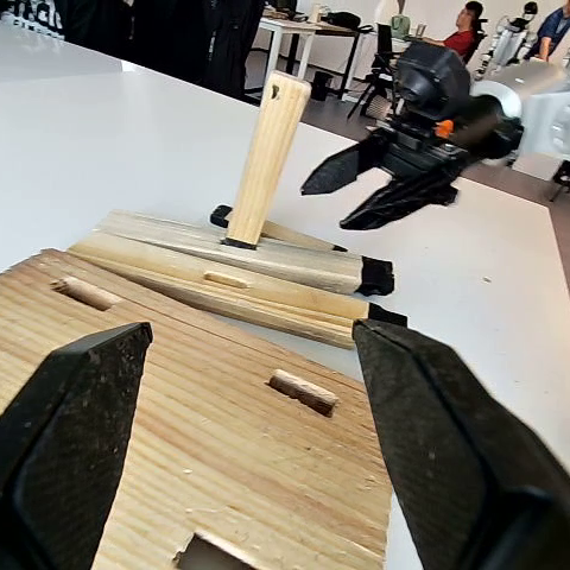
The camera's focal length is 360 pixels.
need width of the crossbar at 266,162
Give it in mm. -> The crossbar at 266,162: about 27 millimetres.
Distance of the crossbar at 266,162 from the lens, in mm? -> About 250 millimetres.
